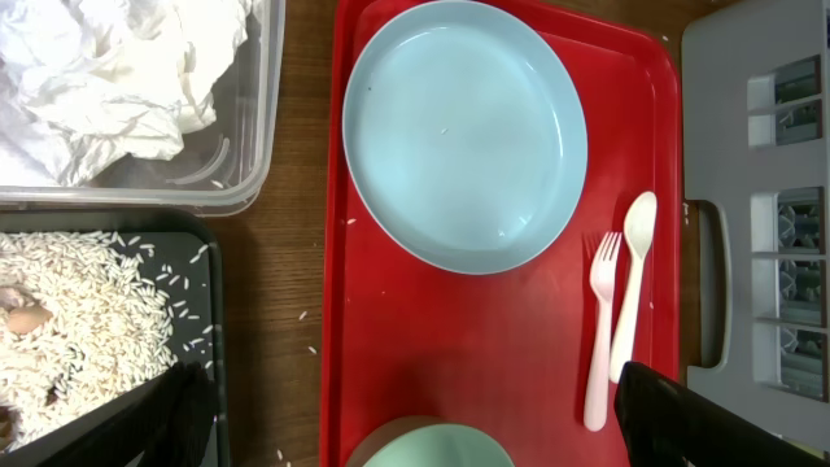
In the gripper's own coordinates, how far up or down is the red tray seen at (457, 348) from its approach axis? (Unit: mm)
130 millimeters down

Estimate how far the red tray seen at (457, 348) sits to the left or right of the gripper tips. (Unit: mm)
30 millimeters right

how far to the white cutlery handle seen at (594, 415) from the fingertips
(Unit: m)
~0.295 meters

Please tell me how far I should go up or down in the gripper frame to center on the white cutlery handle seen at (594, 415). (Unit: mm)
201 millimeters down

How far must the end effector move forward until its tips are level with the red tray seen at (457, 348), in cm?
~16.1 centimeters

